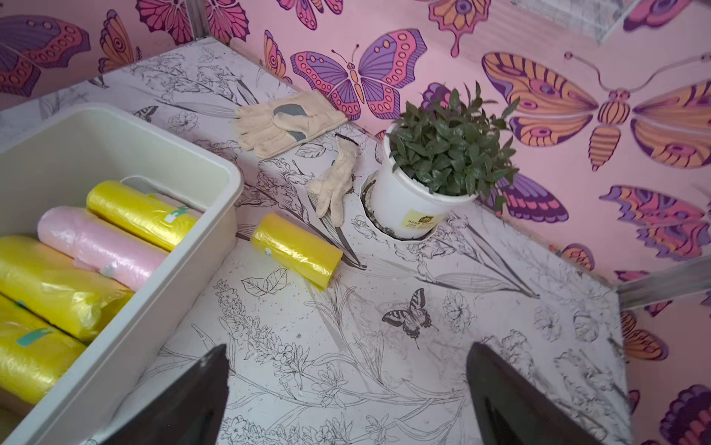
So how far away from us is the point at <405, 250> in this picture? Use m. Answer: It's 0.456 m away.
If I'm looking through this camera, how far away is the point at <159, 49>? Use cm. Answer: 62.6 cm from the camera.
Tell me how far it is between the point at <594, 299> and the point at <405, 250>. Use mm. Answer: Around 394 mm.
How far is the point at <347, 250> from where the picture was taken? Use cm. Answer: 43.0 cm.
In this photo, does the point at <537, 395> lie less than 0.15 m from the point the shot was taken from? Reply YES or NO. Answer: YES.
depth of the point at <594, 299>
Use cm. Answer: Roughly 49.2 cm from the viewpoint.
